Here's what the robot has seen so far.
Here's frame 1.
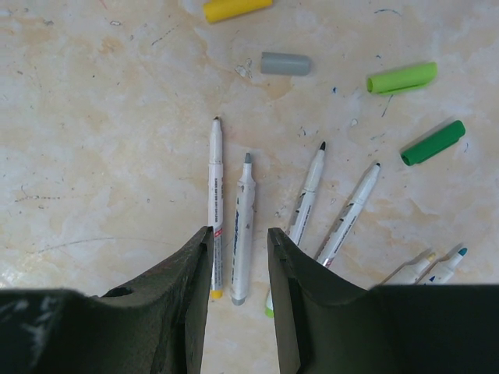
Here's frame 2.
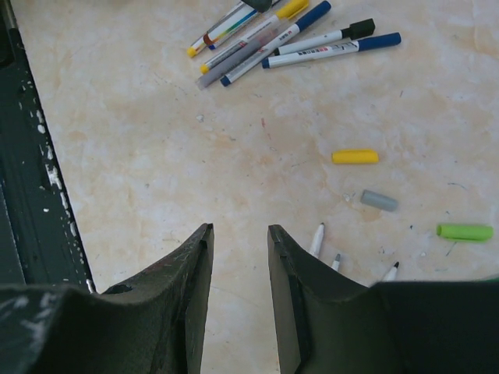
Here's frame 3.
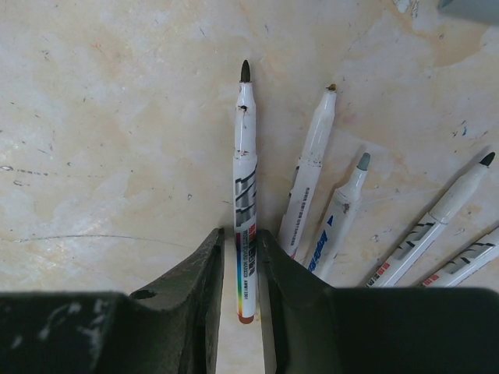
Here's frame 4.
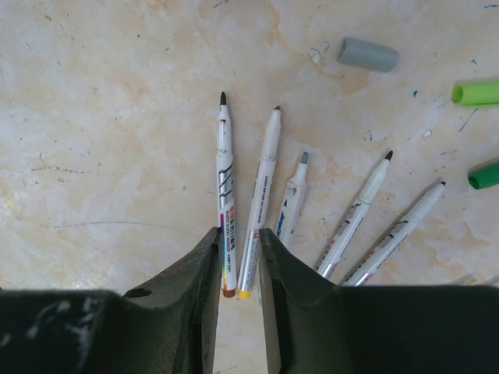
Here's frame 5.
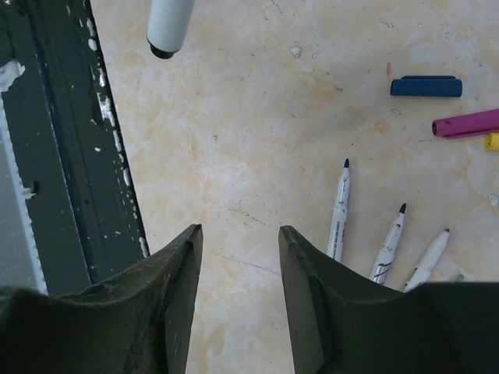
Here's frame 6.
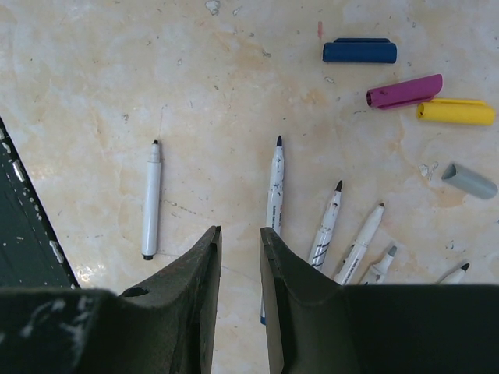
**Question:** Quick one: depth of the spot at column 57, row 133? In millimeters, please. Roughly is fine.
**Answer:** 211 millimeters

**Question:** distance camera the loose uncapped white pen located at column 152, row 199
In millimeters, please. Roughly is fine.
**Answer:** 215 millimeters

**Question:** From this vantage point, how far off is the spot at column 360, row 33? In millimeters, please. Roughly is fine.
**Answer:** 185 millimeters

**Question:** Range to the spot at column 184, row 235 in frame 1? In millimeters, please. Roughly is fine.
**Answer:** 224 millimeters

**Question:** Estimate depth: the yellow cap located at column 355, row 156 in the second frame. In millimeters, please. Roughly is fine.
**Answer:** 288 millimeters

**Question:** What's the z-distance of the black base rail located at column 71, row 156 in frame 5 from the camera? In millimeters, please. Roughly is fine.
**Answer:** 283 millimeters

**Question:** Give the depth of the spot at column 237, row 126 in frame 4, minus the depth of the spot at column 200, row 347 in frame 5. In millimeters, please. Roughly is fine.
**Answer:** -78 millimeters

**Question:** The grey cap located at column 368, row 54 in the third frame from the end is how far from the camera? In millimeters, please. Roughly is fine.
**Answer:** 161 millimeters

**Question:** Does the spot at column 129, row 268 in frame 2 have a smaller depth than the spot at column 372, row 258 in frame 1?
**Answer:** no

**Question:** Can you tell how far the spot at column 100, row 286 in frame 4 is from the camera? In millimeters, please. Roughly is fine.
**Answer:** 218 millimeters

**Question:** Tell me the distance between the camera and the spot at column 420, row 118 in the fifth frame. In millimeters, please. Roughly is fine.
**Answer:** 209 millimeters

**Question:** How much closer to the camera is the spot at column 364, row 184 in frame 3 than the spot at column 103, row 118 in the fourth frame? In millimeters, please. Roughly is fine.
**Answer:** 44 millimeters

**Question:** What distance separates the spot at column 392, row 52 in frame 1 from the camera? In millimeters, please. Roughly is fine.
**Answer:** 200 millimeters

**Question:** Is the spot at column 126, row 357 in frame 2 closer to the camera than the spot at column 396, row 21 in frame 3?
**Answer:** yes

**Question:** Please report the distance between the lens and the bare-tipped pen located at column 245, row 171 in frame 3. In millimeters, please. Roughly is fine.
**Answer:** 123 millimeters

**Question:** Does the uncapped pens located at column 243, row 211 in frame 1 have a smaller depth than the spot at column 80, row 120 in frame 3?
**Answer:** no

